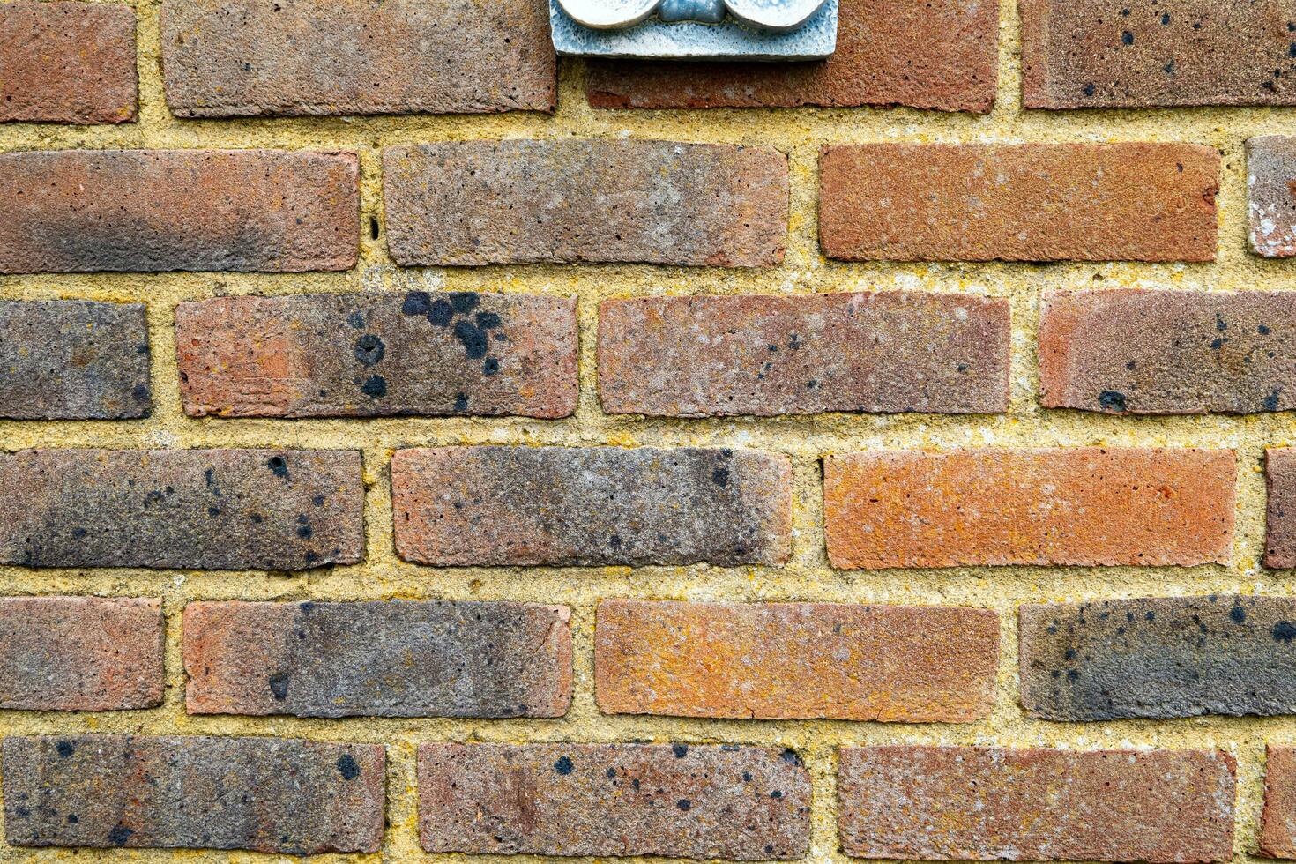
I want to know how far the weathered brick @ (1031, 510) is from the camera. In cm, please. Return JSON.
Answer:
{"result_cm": 52.3}
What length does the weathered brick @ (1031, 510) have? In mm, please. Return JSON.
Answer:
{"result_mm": 215}
